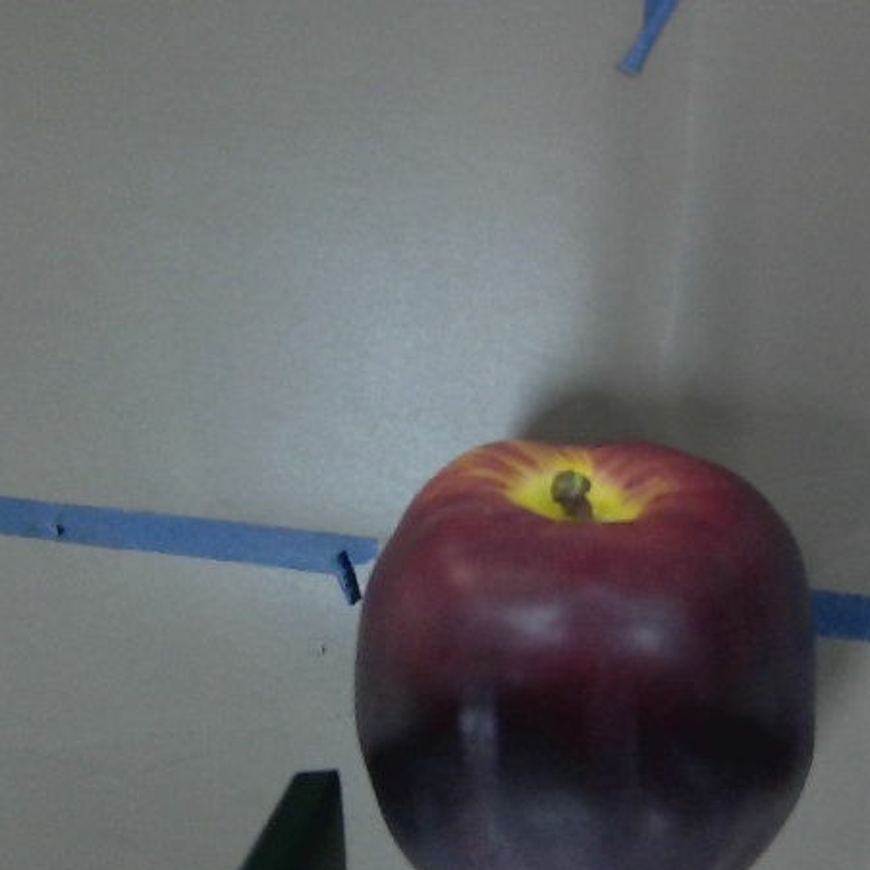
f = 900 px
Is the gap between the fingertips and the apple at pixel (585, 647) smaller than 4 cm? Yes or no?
no
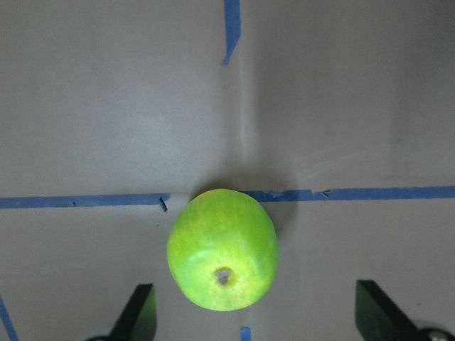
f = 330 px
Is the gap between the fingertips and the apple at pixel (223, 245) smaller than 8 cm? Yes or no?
yes
